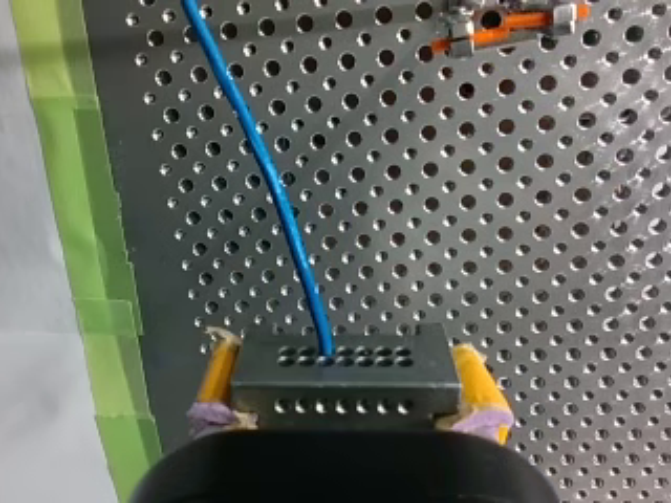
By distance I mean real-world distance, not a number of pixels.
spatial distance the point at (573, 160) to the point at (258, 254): 18cm.
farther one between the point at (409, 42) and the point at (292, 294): The point at (292, 294).
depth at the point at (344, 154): 35cm.
